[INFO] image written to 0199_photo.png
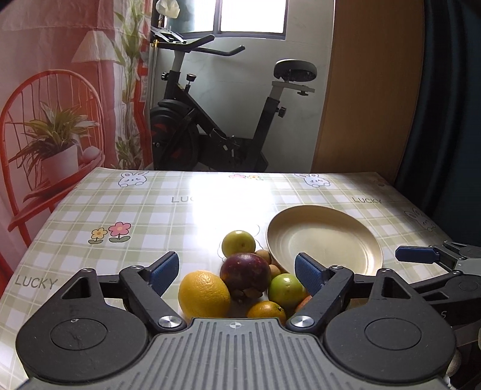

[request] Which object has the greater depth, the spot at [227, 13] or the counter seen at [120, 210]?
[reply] spot at [227, 13]
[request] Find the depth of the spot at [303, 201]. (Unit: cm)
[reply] 47.2
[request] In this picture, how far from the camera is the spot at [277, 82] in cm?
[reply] 92.2
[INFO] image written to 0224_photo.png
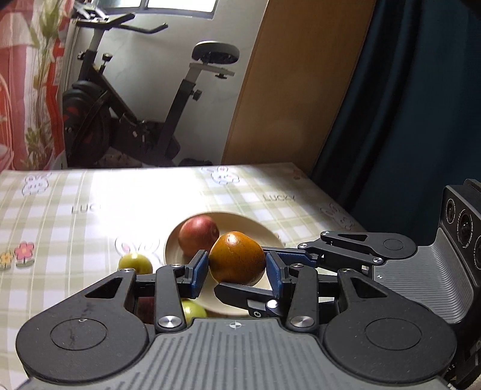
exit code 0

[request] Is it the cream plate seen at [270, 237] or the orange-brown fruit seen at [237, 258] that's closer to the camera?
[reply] orange-brown fruit
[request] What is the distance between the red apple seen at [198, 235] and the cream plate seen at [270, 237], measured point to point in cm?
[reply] 13.9
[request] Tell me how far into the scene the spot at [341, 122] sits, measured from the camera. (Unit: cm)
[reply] 62.8
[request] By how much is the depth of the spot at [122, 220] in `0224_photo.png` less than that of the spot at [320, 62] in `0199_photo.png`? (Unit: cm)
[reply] 69.6
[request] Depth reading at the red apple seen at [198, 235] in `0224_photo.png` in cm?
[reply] 30.9
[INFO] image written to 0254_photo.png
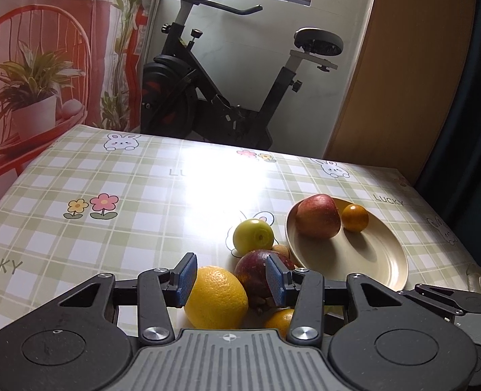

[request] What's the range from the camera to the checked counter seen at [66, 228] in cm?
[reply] 26.3
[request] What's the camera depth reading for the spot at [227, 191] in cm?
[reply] 39.8
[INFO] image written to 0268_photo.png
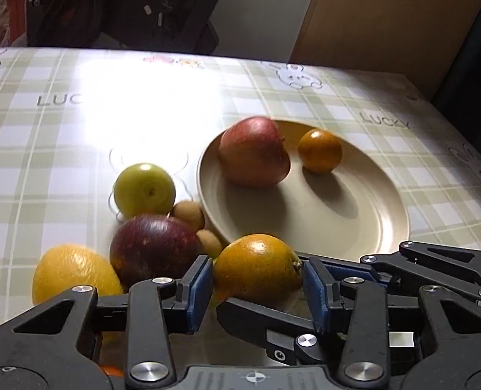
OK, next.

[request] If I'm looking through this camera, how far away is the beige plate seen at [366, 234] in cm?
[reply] 32.1
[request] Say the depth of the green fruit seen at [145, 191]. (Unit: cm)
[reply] 25.2
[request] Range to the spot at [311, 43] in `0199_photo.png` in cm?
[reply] 100.5
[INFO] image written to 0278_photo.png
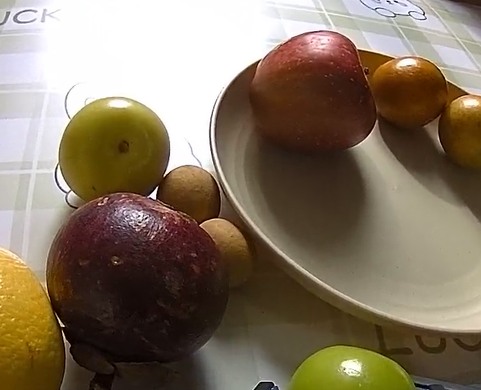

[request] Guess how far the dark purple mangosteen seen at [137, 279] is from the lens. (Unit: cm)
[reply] 14.5
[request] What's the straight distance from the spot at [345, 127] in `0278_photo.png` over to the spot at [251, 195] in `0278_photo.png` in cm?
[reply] 5.5
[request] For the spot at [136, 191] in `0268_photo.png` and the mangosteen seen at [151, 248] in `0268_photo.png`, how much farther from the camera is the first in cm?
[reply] 5.0
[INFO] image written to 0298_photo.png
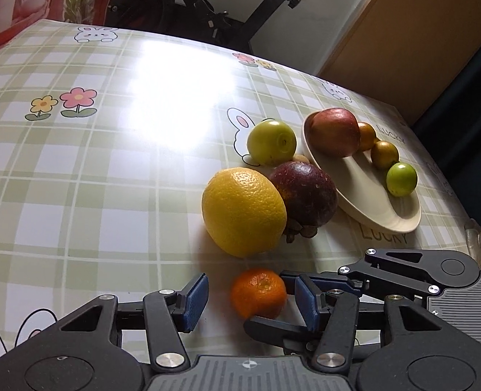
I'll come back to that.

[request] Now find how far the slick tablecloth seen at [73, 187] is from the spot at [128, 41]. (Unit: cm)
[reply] 28.8
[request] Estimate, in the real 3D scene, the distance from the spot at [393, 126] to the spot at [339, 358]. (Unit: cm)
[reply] 62.3
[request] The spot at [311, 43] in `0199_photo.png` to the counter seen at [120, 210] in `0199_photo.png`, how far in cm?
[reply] 129.7
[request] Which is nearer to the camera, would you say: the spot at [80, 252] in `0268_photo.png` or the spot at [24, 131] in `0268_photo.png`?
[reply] spot at [80, 252] in `0268_photo.png`
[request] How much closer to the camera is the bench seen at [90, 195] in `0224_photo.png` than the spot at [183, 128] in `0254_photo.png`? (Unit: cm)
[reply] 86.1
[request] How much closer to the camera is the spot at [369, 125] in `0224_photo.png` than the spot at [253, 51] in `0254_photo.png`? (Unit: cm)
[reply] 66.0
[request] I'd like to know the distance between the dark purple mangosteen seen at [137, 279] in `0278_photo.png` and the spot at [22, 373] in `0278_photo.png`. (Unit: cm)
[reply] 4.3
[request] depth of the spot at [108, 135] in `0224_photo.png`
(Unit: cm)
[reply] 103.0
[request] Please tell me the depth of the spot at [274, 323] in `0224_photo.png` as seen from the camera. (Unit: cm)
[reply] 6.1
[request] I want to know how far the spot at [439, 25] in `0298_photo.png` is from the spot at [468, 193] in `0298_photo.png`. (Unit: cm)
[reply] 44.7
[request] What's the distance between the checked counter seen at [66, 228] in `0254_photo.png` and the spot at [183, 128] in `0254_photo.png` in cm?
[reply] 105.4
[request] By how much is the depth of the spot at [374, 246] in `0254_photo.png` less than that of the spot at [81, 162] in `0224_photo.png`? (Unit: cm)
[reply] 74.5
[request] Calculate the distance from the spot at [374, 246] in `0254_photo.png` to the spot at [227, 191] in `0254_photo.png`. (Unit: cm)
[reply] 25.0
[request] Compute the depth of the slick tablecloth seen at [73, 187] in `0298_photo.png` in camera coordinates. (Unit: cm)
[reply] 18.2
